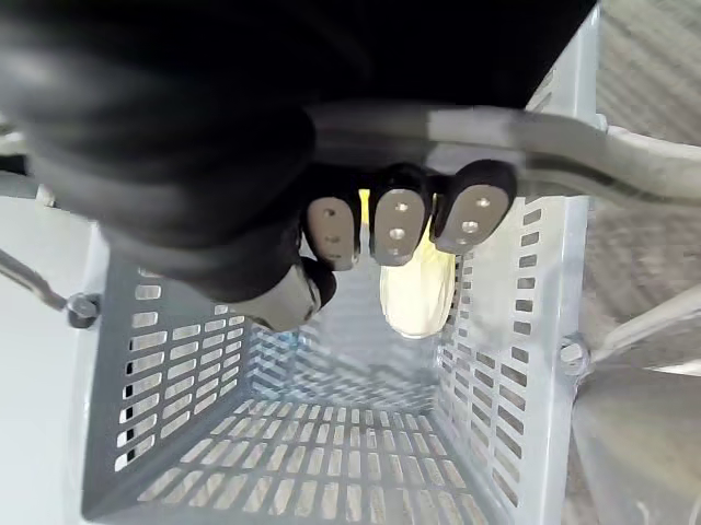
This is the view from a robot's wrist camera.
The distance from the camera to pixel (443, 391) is 33 centimeters.
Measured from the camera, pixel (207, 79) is 4 centimeters away.
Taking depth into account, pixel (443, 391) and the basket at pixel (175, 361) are 24 centimeters apart.
